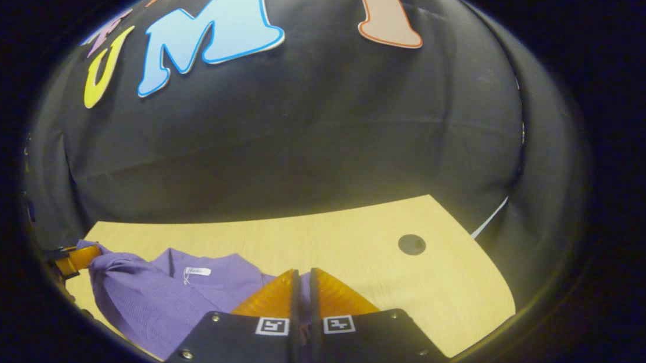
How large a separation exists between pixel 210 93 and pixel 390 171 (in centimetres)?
38.5

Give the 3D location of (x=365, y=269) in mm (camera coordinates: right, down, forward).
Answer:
(67, 149, 252)

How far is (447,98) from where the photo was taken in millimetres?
311

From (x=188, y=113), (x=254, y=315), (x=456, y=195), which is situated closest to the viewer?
(x=254, y=315)

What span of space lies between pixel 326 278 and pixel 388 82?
35.3 centimetres

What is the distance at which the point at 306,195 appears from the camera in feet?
1.236

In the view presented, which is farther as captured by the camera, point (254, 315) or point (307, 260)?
point (307, 260)

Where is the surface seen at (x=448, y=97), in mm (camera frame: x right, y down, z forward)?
(285, -210, 309)

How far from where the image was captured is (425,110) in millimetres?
322

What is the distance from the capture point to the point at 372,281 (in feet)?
0.752

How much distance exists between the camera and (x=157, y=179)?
1.016ft

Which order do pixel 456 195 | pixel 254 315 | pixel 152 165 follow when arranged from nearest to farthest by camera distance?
pixel 254 315 → pixel 152 165 → pixel 456 195

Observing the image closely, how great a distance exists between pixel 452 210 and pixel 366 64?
1.501 ft

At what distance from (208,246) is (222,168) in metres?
0.176

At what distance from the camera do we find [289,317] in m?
0.070

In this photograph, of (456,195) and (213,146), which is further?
(456,195)

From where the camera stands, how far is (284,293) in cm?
9.6

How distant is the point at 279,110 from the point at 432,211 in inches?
15.21

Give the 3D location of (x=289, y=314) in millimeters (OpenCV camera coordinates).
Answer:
(-15, 77, 72)

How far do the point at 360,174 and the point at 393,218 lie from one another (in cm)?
12.2

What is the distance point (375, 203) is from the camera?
0.411m

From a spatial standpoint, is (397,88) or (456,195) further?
(456,195)

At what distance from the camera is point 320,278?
11.7 centimetres
